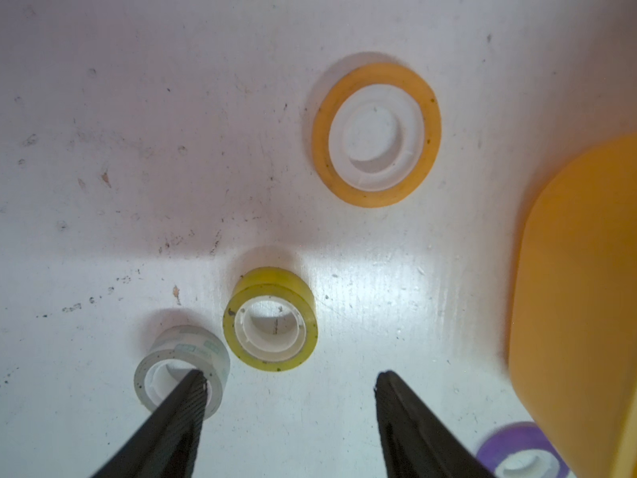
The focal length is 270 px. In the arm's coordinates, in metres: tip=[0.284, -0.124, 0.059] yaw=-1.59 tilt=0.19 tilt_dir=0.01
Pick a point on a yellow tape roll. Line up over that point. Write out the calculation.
Yellow tape roll: at (268, 321)
Spot straight below the gripper: (289, 307)
Gap right in the image ~ -0.011 m
Gap up in the image ~ -0.008 m
Image right, in the arm's axes = (cos(yaw), sin(yaw)) = (cos(-1.59), sin(-1.59)) = (-0.019, -1.000)
Image up, in the arm's axes = (-sin(yaw), cos(yaw)) = (1.000, -0.019)
Move = gap right * image right + gap up * image up = -0.011 * (-0.019, -1.000) + (-0.008) * (1.000, -0.019) = (-0.008, 0.011) m
Target = tip + move = (0.284, -0.124) + (-0.008, 0.011) = (0.276, -0.113) m
Length of the move = sqrt((-0.008)**2 + 0.011**2) = 0.014 m
Already lined up (within 0.02 m)? 0.014 < 0.02, so yes
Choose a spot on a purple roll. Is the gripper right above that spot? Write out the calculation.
Purple roll: at (520, 437)
Spot straight below the gripper: (289, 307)
Gap right in the image ~ 0.142 m
Gap up in the image ~ -0.083 m
Image right, in the arm's axes = (cos(yaw), sin(yaw)) = (cos(-1.59), sin(-1.59)) = (-0.019, -1.000)
Image up, in the arm's axes = (-sin(yaw), cos(yaw)) = (1.000, -0.019)
Move = gap right * image right + gap up * image up = 0.142 * (-0.019, -1.000) + (-0.083) * (1.000, -0.019) = (-0.086, -0.140) m
Target = tip + move = (0.284, -0.124) + (-0.086, -0.140) = (0.198, -0.264) m
Length of the move = sqrt((-0.086)**2 + (-0.140)**2) = 0.164 m
Lined up (within 0.02 m)? 0.164 >= 0.02, so no
